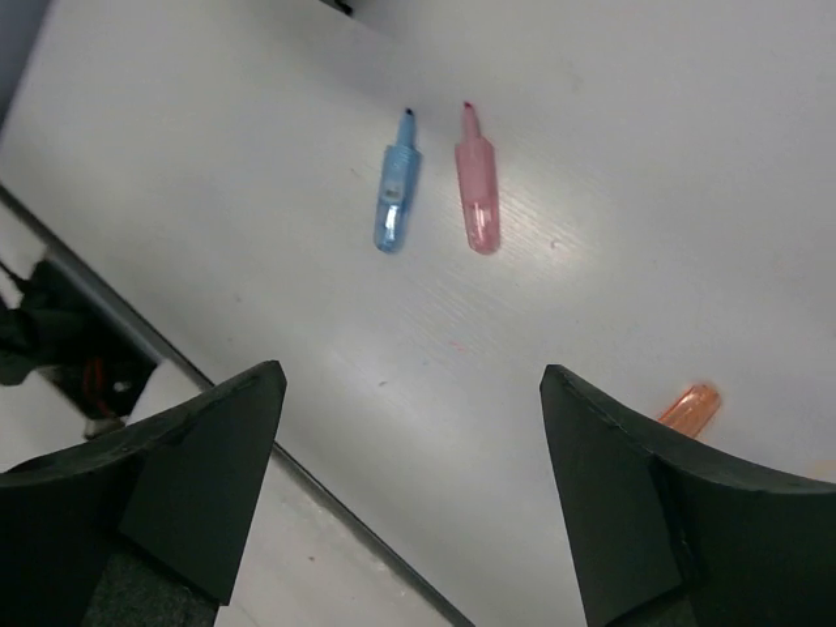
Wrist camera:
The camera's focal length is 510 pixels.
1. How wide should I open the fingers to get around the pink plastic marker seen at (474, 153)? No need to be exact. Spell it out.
twenty-seven millimetres
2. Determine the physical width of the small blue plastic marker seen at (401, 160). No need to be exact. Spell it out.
twenty-six millimetres
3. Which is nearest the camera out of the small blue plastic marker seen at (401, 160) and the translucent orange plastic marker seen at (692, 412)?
the translucent orange plastic marker
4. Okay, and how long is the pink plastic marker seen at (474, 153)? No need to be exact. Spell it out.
one hundred fifteen millimetres
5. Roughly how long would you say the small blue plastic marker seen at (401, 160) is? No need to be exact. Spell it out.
one hundred fourteen millimetres
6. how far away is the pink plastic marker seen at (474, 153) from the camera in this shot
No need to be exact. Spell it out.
three hundred eighty-three millimetres
